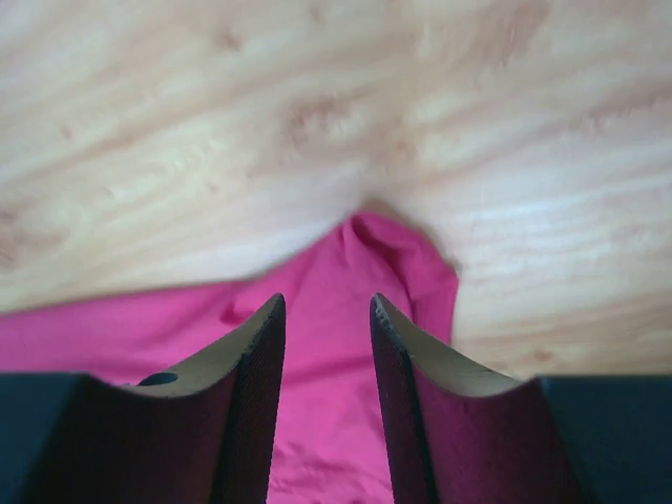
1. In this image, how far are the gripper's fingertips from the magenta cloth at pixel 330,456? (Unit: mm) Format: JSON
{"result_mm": 223}
